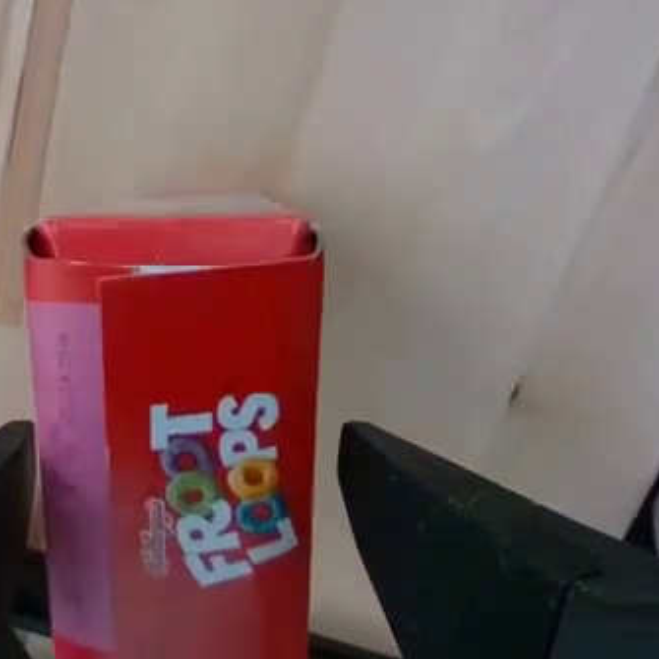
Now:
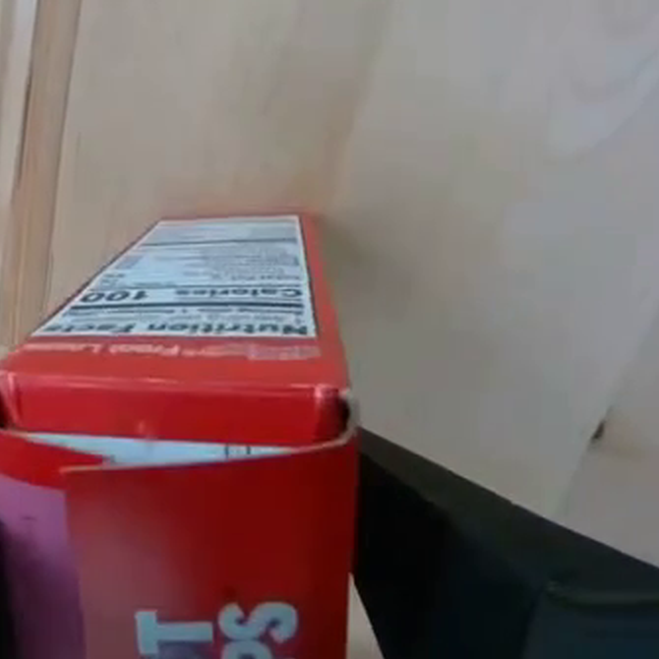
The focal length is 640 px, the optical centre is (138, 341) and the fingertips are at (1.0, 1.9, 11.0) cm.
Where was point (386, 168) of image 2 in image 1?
[332, 159]
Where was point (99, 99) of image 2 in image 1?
[84, 91]
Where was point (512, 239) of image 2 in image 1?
[437, 223]
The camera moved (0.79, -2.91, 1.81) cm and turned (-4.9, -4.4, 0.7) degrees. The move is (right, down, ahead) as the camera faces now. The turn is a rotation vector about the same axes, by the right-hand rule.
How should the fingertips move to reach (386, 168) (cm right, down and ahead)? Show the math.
Same point in image 1: (332, 159)
Lens distortion: small
With the camera's turn undone = (332, 159) rotated by (4.9, 4.4, -0.7) degrees = (391, 89)
Parallax in y = 89 - 168 = -79 px
Pixels from centre = 89 - 341 = -252 px
Depth = (focal length * move down - pixels from centre * move ahead) / parallax = (640 * (-2.91) - (-252) * 1.81) / (-79) = (-1862.4 - (-456.12)) / (-79) = -1406.28 / (-79) = 17.8 cm
Right of the camera = (x - centre x) * depth / focal length = (386 - 138) * 17.8 / 640 = 6.9 cm
Down from the camera = (y - centre y) * depth / focal length = (168 - 341) * 17.8 / 640 = -4.8 cm
Offset = (right, down, depth) - fingertips = (6.9, -4.8, 17.8) - (1.0, 1.9, 11.0) = (5.9, -6.7, 6.8) cm
Would closing now pinch that exact spot? no
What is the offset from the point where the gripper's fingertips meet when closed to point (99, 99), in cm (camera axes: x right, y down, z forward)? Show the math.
Same point in image 1: (84, 91)
Lens distortion: small
With the camera's turn undone = (84, 91) rotated by (4.9, 4.4, -0.7) degrees = (129, 27)
Parallax in y = 27 - 99 = -72 px
Pixels from centre = 27 - 341 = -314 px
Depth = (focal length * move down - pixels from centre * move ahead) / parallax = (640 * (-2.91) - (-314) * 1.81) / (-72) = (-1862.4 - (-568.34)) / (-72) = -1294.06 / (-72) = 18.0 cm
Right of the camera = (x - centre x) * depth / focal length = (99 - 138) * 18.0 / 640 = -1.1 cm
Down from the camera = (y - centre y) * depth / focal length = (99 - 341) * 18.0 / 640 = -6.8 cm
Offset = (right, down, depth) - fingertips = (-1.1, -6.8, 18.0) - (1.0, 1.9, 11.0) = (-2.1, -8.7, 7.0) cm
Would closing now pinch that exact spot? no
